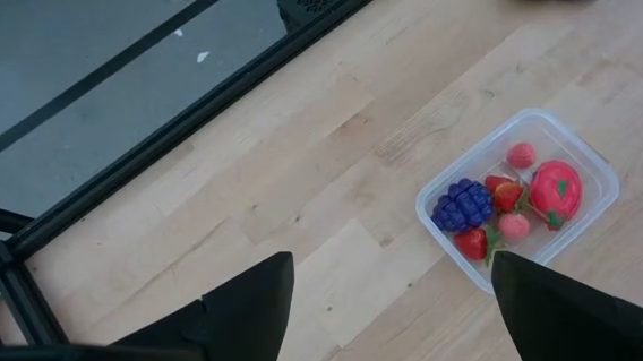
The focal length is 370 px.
Question: How much is the width of the large red fruit at column 555, row 190? [centimetres] Write numbers in words.
Answer: Five centimetres.

Question: For this image, determine the depth of the red strawberry at column 509, row 191. [centimetres] Write numbers in words.
Answer: Thirty-five centimetres.

Question: Distance of the large red fruit at column 555, row 190 from the lens? [centimetres] Write numbers in words.
Answer: Thirty-five centimetres.

